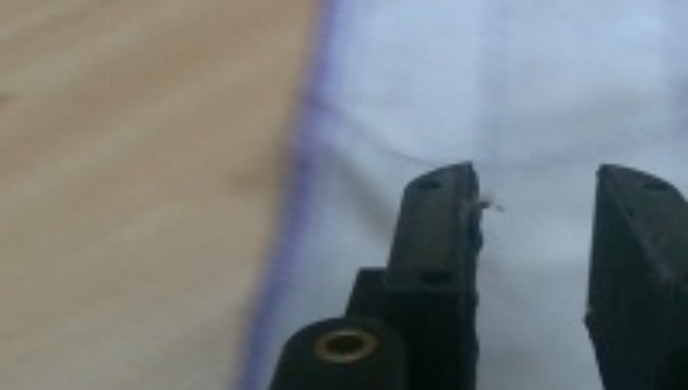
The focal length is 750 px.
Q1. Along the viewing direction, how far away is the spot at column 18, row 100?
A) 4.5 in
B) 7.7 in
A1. B) 7.7 in

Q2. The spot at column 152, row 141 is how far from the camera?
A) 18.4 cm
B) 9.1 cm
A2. A) 18.4 cm

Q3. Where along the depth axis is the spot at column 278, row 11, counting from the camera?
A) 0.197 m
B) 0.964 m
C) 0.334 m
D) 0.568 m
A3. A) 0.197 m

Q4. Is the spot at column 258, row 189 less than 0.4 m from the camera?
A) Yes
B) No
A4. A) Yes

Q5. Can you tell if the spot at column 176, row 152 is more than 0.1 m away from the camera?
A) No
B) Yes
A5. B) Yes

